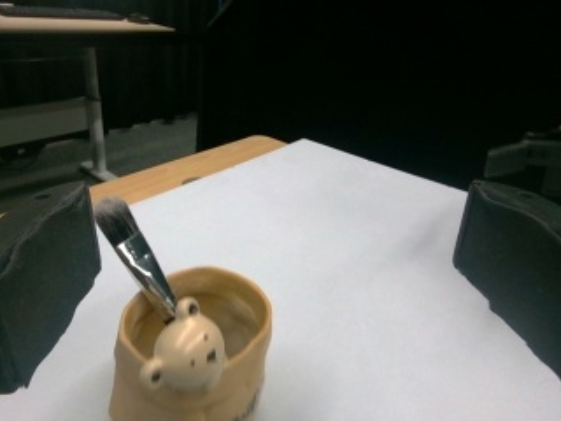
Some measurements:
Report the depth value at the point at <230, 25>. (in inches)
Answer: Around 47.9 in.
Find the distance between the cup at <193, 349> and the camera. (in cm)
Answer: Around 13.9 cm.
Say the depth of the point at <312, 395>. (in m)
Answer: Around 0.243 m.
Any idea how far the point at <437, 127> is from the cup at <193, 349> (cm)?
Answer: Around 86.1 cm.
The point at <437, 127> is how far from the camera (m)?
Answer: Around 0.874 m.
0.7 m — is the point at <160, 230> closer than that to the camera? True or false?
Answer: True.
